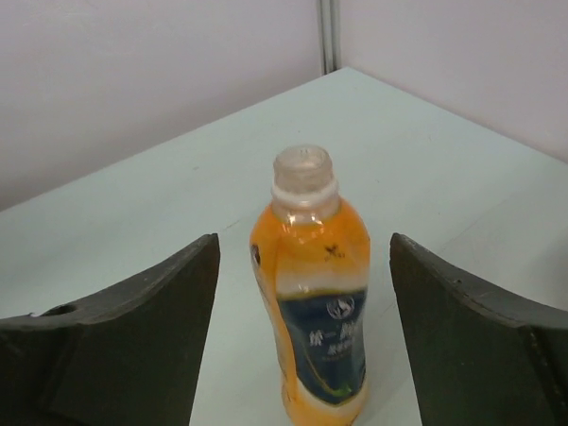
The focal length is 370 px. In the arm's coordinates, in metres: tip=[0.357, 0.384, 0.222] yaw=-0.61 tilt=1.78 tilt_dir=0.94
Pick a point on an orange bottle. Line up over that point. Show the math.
Orange bottle: at (309, 241)
Spot straight below the gripper: (319, 348)
Gap right in the picture ≈ 0.000 m
Gap up in the picture ≈ 0.022 m
Picture right, in the arm's axes = (cos(yaw), sin(yaw)) = (cos(-0.61), sin(-0.61)) = (0.820, -0.573)
Picture up, in the arm's axes = (-sin(yaw), cos(yaw)) = (0.573, 0.820)
Move = gap right × picture right + gap up × picture up = 0.000 × (0.820, -0.573) + 0.022 × (0.573, 0.820) = (0.013, 0.018) m
New position = tip + move = (0.357, 0.384) + (0.013, 0.018) = (0.370, 0.402) m
Length of the move = √(0.013² + 0.018²) = 0.022 m
Already lined up (within 0.02 m)? 0.022 ≥ 0.02, so no
